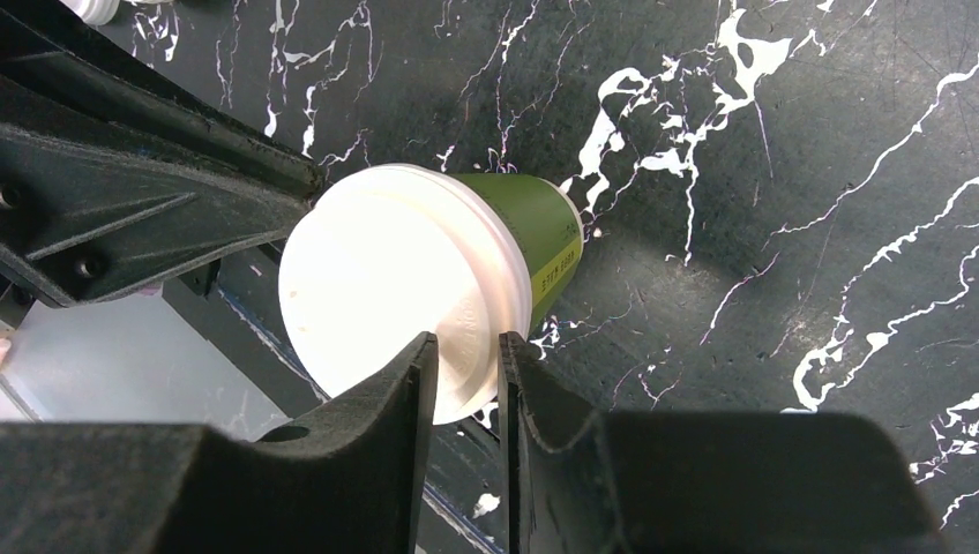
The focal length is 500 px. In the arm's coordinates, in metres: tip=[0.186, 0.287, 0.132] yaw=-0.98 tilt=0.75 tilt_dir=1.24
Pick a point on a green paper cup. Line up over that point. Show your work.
Green paper cup: at (426, 251)
Going straight down, the gripper lands at: (464, 341)
Gap right in the picture ≈ -0.010 m
Gap up in the picture ≈ 0.027 m
Picture right, in the arm's axes = (cos(yaw), sin(yaw)) = (cos(-0.98), sin(-0.98)) = (0.557, -0.830)
Picture up, in the arm's axes = (-sin(yaw), cos(yaw)) = (0.830, 0.557)
Move = gap right * picture right + gap up * picture up = -0.010 * (0.557, -0.830) + 0.027 * (0.830, 0.557) = (0.017, 0.023) m
Target = tip + move = (0.186, 0.287) + (0.017, 0.023) = (0.203, 0.310) m
Length of the move = sqrt(0.017^2 + 0.023^2) = 0.029 m
Lined up to begin with (within 0.02 m)? 0.029 >= 0.02, so no
